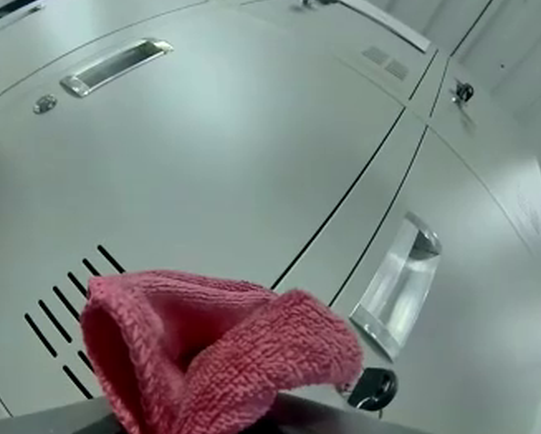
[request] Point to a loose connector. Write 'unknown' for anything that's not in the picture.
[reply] unknown
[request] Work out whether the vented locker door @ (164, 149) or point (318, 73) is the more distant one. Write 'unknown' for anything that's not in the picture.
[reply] Point (318, 73).
